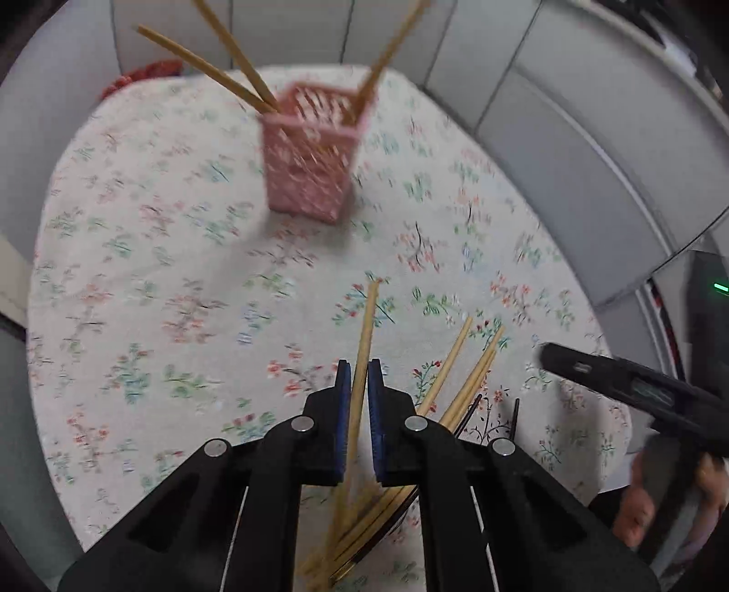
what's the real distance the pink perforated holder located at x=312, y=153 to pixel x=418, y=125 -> roughly 243 mm
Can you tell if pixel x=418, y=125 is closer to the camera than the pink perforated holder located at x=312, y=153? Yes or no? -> no
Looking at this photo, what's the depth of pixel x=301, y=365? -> 183 mm from the camera.
